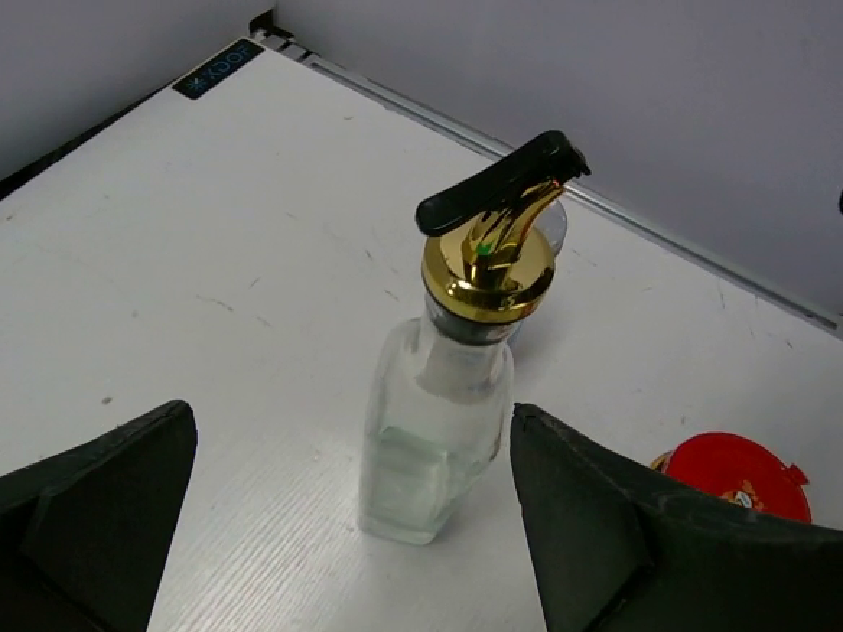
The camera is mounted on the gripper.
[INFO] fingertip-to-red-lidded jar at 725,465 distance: 8 inches.
